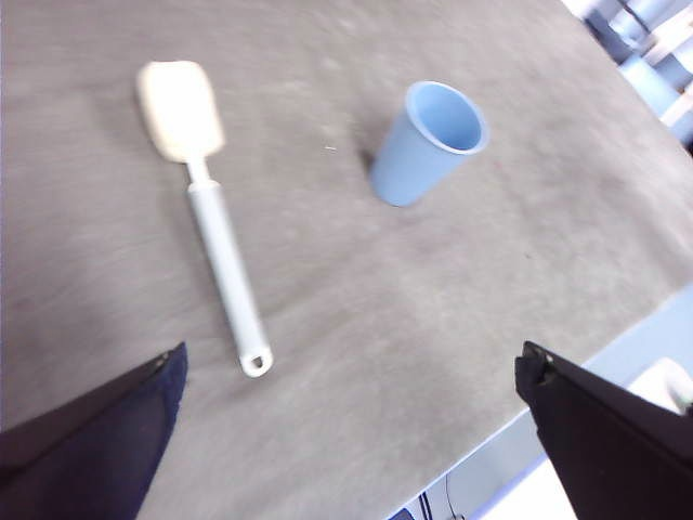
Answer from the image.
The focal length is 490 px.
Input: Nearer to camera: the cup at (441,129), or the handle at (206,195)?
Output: handle
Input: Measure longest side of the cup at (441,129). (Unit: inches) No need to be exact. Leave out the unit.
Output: 5
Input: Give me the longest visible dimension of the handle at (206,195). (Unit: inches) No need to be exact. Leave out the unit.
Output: 7
